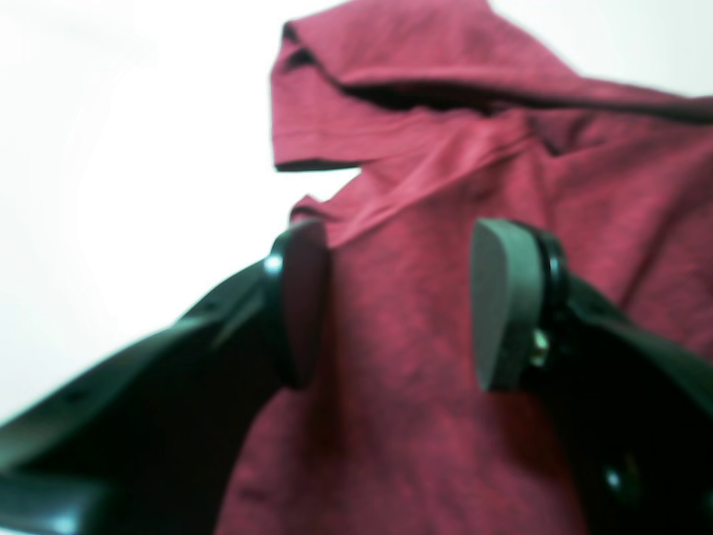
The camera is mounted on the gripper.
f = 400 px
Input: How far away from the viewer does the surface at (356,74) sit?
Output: 19.3 centimetres
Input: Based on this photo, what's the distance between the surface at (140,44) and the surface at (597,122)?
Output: 23.3 centimetres
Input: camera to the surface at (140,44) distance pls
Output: 22.6 centimetres
